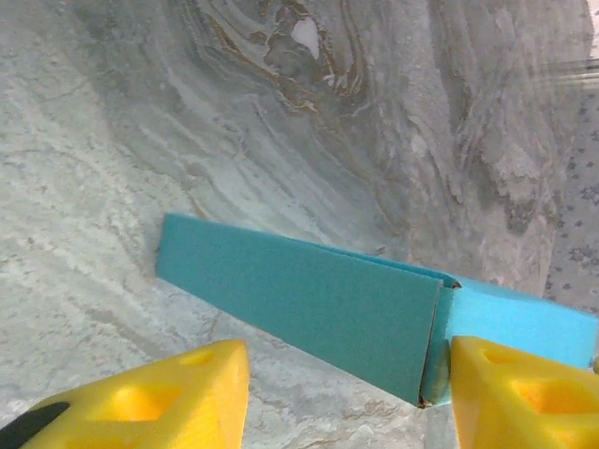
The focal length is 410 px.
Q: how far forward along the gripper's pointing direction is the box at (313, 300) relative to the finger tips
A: That'd be 1.7 centimetres.
